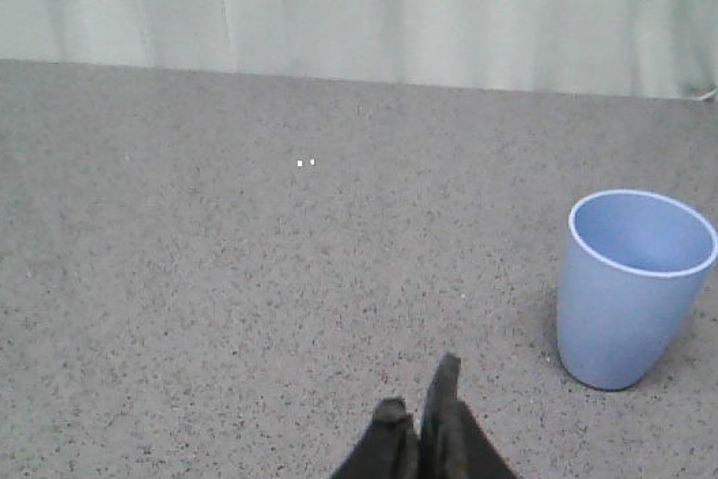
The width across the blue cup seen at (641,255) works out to 3 inches.
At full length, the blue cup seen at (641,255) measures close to 5 inches.
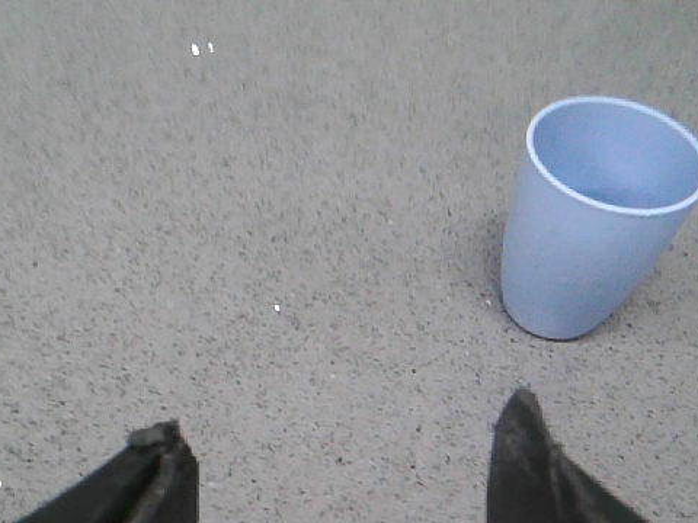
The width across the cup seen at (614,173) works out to 3 inches.
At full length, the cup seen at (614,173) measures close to 5 inches.
